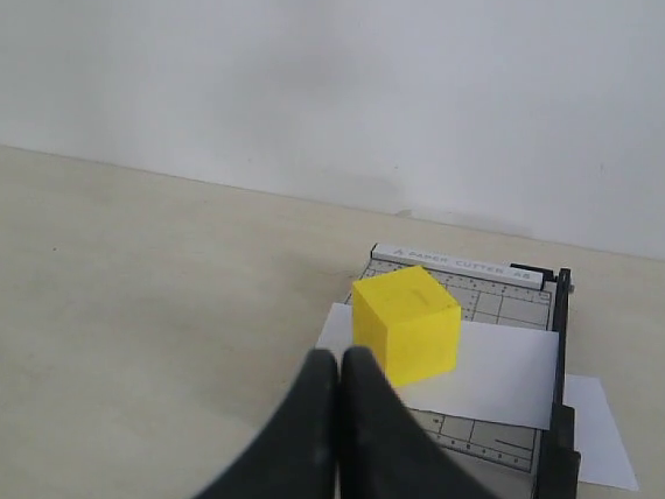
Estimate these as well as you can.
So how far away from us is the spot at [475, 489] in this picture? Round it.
7 centimetres

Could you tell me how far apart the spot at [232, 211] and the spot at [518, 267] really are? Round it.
38 centimetres

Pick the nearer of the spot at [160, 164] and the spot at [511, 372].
the spot at [511, 372]

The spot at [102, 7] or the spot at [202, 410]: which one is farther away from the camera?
the spot at [102, 7]

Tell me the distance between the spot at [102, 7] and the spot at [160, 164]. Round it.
22 centimetres

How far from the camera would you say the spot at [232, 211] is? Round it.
76 centimetres

